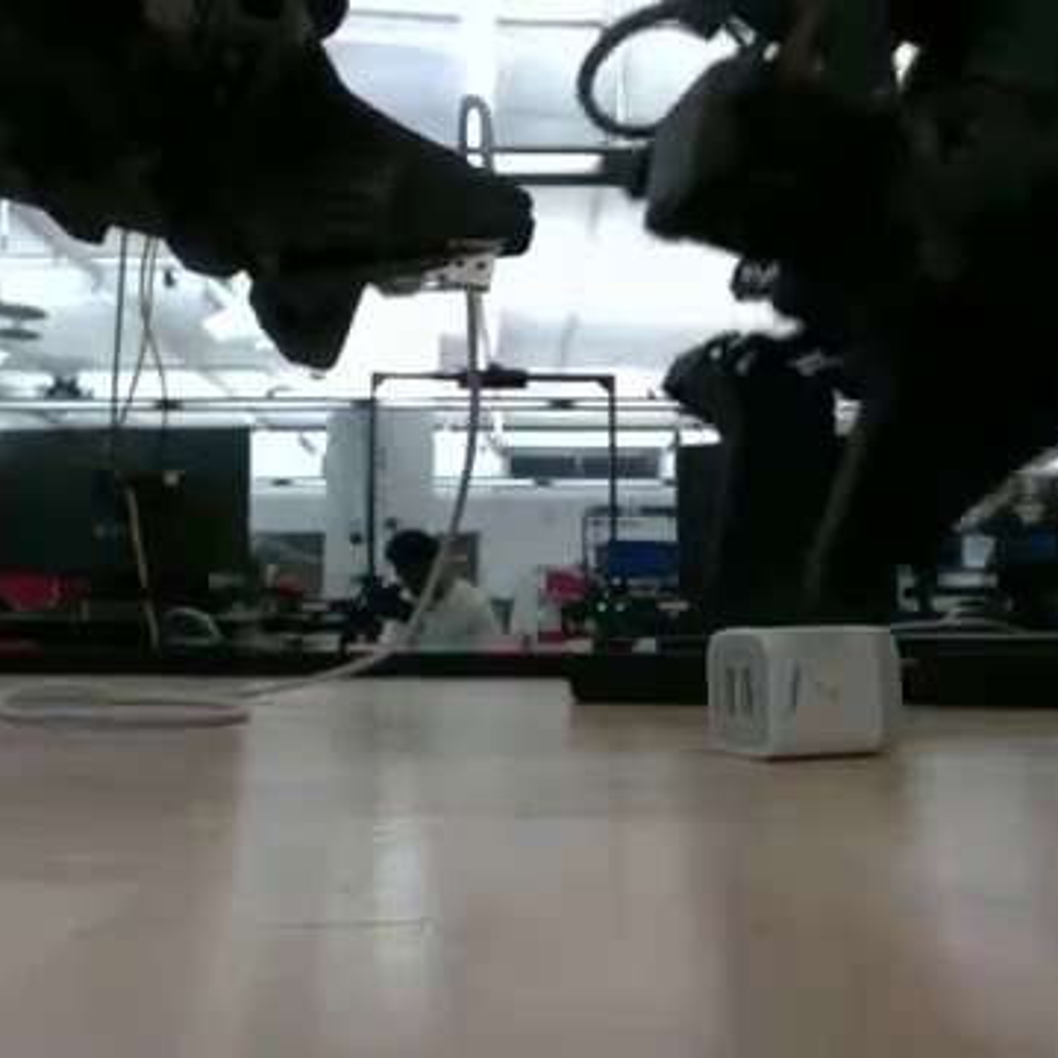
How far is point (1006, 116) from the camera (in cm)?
26.1
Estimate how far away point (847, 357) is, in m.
0.280
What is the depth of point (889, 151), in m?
0.247
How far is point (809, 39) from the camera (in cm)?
22.3
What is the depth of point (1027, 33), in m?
0.268
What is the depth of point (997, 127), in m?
0.260
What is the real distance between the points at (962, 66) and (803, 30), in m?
0.072
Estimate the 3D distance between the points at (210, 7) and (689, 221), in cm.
14.4
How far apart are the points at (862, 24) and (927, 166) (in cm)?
4.0
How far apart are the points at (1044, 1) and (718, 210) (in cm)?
11.2
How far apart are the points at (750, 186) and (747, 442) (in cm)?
7.5
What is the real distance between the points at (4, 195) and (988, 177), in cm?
27.1
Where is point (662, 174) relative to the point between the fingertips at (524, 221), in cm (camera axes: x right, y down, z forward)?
3.8, -1.0, -0.8
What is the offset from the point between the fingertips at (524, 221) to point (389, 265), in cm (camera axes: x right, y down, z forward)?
-4.0, 1.0, 0.9
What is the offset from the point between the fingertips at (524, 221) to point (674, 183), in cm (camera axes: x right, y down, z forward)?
4.0, -0.5, -1.7
